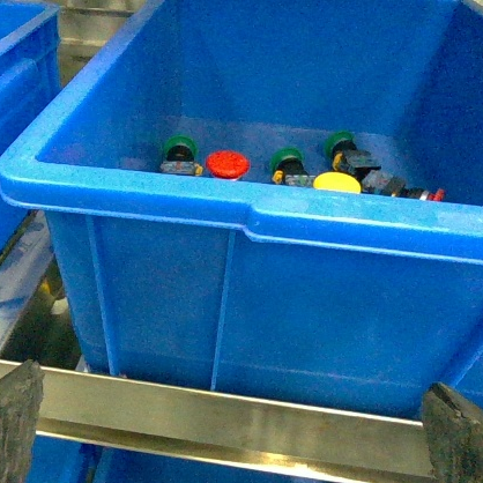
1. How far does the hand need to go straight ahead to be even with the blue box at (x=254, y=288)? Roughly is fine.
12 centimetres
2. Does the blue box at (x=254, y=288) appear on the left or right relative to the tool tip?
Right
3. How far must the fingertips go to be at the red button at (x=227, y=164)? Roughly is fine.
40 centimetres
